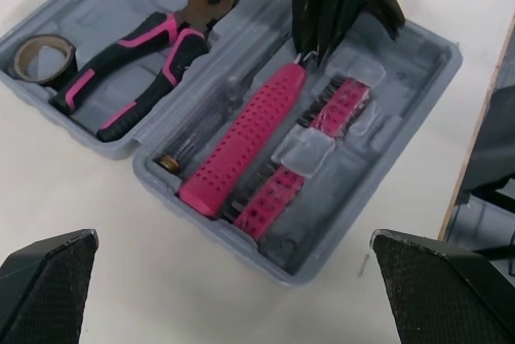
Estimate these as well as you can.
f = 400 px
Can you estimate how wide the pink dimpled-handle driver actually is?
~2.3 cm
Estimate how far the pink dimpled-handle driver lies from the brown tape roll in the physical scene.
~14.4 cm
